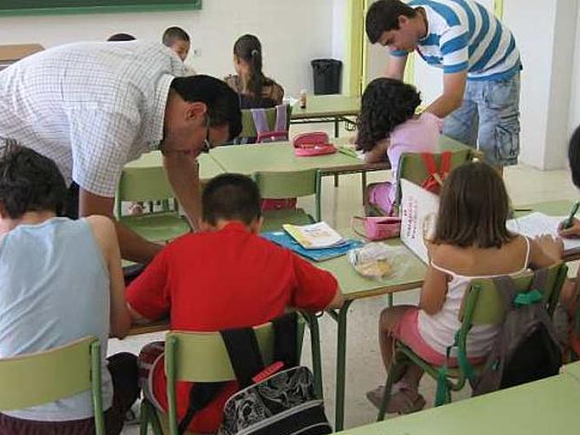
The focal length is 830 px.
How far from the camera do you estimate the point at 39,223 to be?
211 cm

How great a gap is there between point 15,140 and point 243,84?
2.67 m

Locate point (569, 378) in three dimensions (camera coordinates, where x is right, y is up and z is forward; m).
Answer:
(0.66, -0.38, 1.94)

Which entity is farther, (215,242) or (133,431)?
(133,431)

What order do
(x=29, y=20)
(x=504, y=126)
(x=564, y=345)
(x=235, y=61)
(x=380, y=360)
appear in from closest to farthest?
(x=564, y=345), (x=380, y=360), (x=504, y=126), (x=235, y=61), (x=29, y=20)

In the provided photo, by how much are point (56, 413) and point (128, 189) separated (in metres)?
1.73

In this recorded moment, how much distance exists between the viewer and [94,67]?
2.42 meters

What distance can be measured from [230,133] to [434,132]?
1.65 m

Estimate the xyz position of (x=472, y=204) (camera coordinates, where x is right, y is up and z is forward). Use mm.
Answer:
(535, 39, 2416)

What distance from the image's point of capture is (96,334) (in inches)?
81.9

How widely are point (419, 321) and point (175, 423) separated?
89 cm

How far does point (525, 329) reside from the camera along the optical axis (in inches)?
92.6

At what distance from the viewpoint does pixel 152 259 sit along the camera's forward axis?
2416mm

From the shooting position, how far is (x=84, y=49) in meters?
2.51

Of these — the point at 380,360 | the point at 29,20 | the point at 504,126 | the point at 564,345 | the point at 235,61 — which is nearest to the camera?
the point at 564,345

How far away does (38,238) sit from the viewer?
2.02 m

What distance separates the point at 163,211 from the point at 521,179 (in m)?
3.03

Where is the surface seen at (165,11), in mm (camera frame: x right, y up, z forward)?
(-1227, 2031, 8209)

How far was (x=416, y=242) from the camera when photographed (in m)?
2.77

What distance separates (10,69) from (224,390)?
1.24 meters

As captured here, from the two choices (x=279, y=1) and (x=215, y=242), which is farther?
(x=279, y=1)

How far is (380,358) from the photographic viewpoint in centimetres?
351

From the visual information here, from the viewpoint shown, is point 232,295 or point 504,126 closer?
point 232,295
